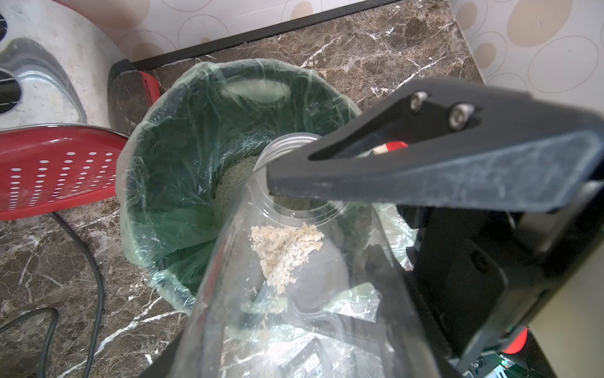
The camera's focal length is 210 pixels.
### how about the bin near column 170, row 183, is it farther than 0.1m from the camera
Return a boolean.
true

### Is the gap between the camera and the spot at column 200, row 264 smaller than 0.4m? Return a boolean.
true

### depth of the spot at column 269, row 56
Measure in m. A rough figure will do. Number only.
0.45

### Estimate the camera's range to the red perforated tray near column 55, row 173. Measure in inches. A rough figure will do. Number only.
9

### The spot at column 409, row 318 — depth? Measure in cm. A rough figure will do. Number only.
8

